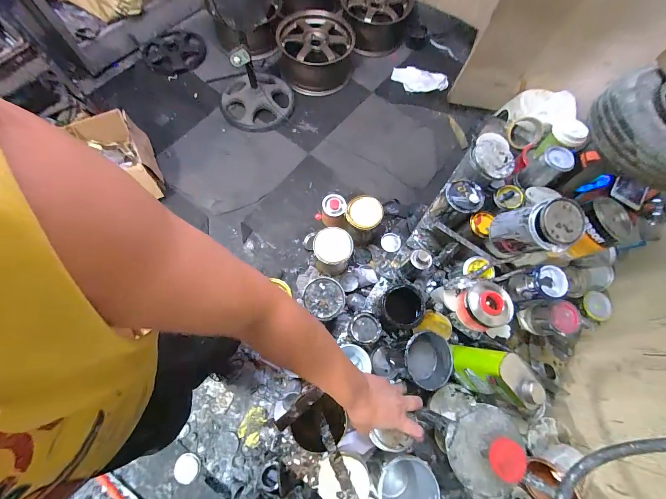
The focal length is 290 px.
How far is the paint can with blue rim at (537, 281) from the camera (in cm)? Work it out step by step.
Endpoints: (505, 287), (569, 281)
Physical size ≈ 14.0 cm
Apparent size = √((569 − 505)² + (287 − 281)²) = 64 px
Distance = focal length × physical size ÷ apparent size = 290 × 14.0 ÷ 64 = 63.4 cm
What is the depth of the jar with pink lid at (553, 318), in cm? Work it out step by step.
Endpoints: (517, 318), (581, 318)
Physical size ≈ 14.9 cm
Apparent size = 581 − 517 = 64 px
Distance = focal length × physical size ÷ apparent size = 290 × 14.9 ÷ 64 = 67.5 cm
